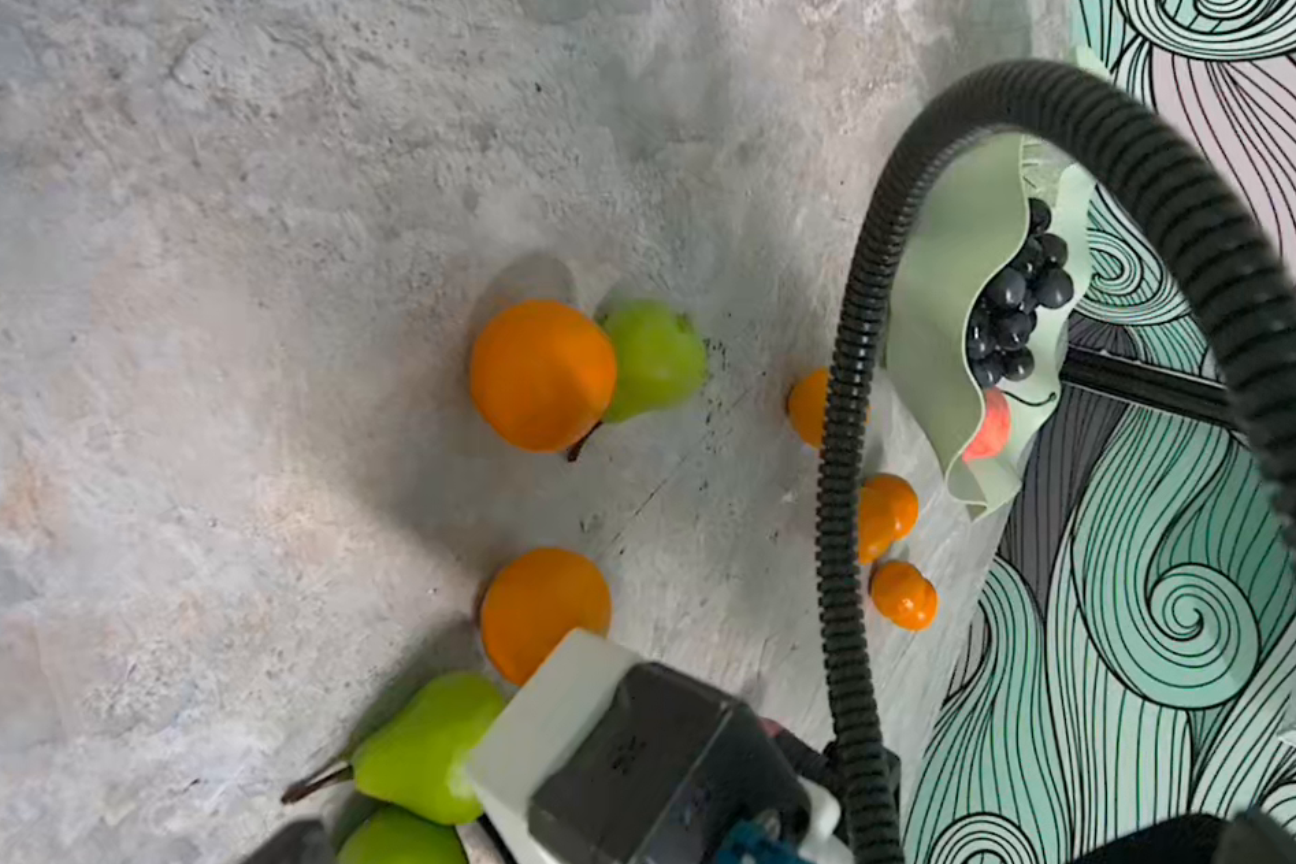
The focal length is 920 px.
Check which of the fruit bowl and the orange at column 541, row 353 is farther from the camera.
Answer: the fruit bowl
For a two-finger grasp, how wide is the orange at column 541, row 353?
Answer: 31 mm
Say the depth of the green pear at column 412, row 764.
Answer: 204 mm
